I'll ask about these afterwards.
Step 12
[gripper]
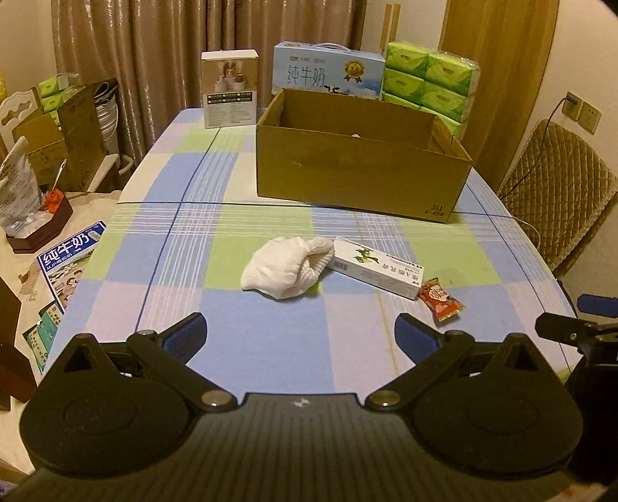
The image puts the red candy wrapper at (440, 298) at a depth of 324 mm.
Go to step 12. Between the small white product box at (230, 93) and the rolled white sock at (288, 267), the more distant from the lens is the small white product box.
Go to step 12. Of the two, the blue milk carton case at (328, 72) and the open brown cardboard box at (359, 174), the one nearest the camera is the open brown cardboard box.
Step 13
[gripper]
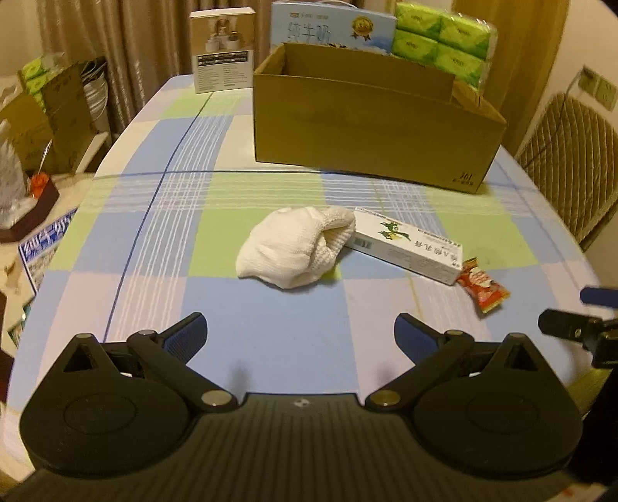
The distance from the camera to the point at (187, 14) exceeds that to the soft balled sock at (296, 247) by 744 mm.
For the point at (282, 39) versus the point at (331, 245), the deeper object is the point at (282, 39).
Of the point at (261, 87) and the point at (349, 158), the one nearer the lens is the point at (261, 87).
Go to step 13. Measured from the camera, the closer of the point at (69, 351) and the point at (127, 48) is the point at (69, 351).
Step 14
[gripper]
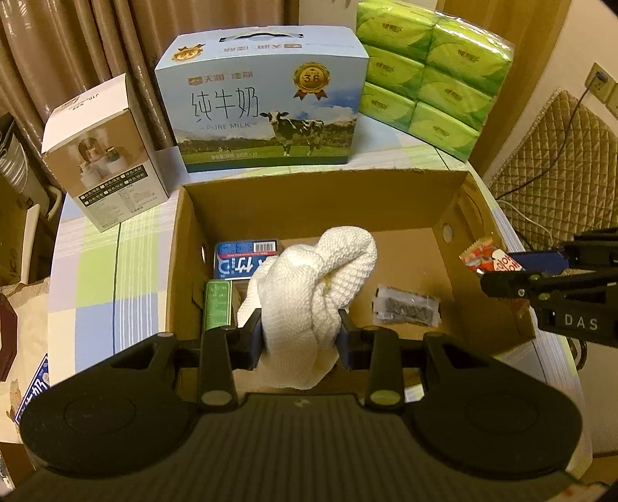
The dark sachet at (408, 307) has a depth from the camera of 325 mm.
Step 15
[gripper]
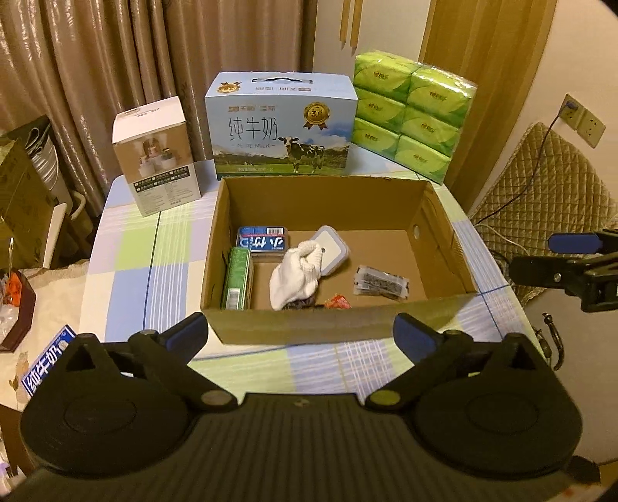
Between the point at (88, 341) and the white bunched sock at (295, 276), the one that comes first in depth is the point at (88, 341).
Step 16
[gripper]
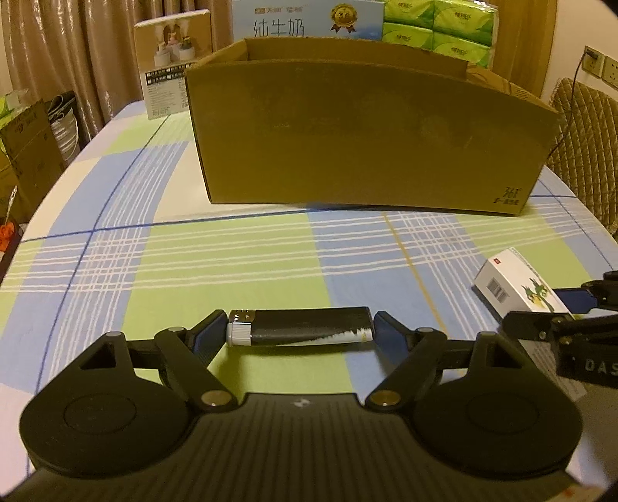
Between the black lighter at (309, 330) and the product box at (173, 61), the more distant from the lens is the product box.
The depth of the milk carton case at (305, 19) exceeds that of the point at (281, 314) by 235 mm.
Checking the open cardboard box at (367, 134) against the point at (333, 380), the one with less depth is the point at (333, 380).
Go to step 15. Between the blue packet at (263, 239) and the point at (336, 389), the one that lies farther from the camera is the blue packet at (263, 239).
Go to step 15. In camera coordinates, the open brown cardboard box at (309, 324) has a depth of 326 mm.
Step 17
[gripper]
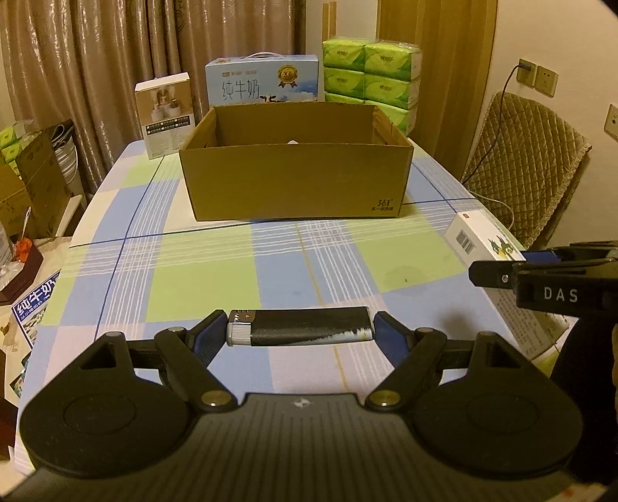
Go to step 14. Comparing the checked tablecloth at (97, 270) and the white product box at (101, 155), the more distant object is the checked tablecloth.
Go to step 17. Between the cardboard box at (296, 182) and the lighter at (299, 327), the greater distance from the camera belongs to the cardboard box.
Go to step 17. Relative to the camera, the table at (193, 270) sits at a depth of 371 mm.
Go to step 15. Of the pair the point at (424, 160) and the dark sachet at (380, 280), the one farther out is the point at (424, 160).
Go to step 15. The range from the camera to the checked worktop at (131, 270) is 444 mm.
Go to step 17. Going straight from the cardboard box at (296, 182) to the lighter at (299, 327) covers 290 mm.
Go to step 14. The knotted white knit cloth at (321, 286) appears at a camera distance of 130 mm.
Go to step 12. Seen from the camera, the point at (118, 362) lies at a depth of 78 mm.
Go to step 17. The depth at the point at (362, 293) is 346 mm.
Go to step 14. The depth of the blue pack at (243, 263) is 335 mm.
